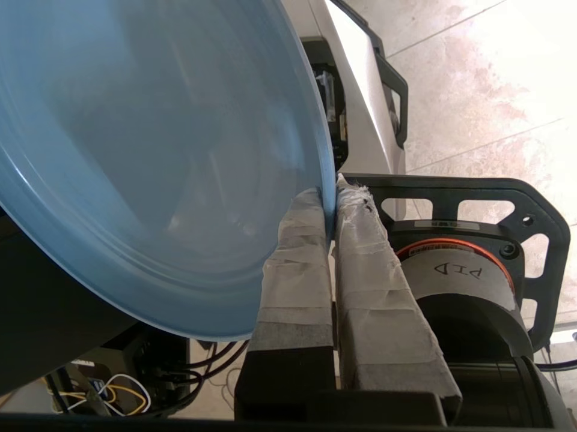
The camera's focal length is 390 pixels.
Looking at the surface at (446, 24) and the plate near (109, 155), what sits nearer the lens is the plate near (109, 155).
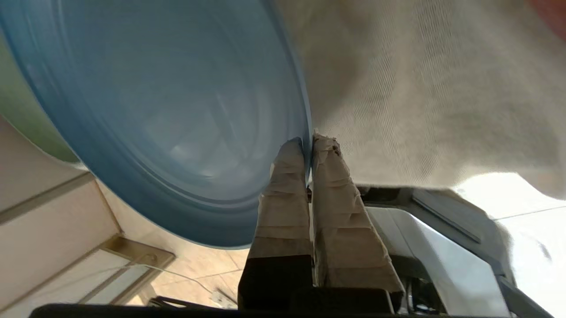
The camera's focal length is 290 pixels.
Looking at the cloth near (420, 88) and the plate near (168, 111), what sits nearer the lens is the cloth.
